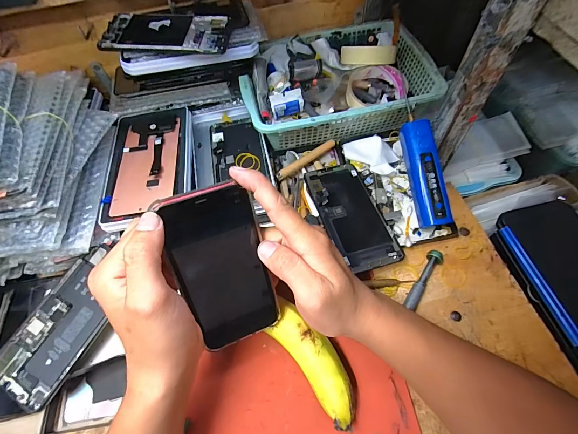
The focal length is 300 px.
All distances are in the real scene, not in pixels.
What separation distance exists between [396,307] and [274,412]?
0.156 metres

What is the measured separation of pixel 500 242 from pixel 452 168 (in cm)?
19.2

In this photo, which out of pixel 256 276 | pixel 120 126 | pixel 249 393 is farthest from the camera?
pixel 120 126

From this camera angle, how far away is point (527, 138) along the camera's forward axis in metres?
0.529

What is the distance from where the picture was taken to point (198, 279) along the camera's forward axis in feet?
0.824

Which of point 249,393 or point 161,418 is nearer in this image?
point 161,418

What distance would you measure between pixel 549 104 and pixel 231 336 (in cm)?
67.4

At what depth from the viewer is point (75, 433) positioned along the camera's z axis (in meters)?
0.295

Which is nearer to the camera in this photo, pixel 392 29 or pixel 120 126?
pixel 120 126

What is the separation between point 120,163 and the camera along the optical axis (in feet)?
1.247

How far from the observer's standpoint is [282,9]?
0.437 m

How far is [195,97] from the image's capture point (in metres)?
0.434

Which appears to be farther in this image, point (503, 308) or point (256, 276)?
point (503, 308)

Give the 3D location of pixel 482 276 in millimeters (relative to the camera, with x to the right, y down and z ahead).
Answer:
(222, 68, 346)

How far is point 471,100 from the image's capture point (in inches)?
12.18

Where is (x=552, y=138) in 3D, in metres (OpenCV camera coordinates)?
(0.449, -0.133, 0.515)

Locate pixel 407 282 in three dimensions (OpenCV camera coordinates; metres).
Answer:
(0.137, 0.076, 0.349)

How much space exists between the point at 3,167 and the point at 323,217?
31.8 cm

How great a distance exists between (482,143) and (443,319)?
1.184 feet

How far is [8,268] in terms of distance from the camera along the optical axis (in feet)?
1.164

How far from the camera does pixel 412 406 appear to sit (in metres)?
0.288

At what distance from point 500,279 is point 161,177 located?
411 millimetres

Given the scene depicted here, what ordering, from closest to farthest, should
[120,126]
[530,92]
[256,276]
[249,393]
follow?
1. [256,276]
2. [249,393]
3. [120,126]
4. [530,92]
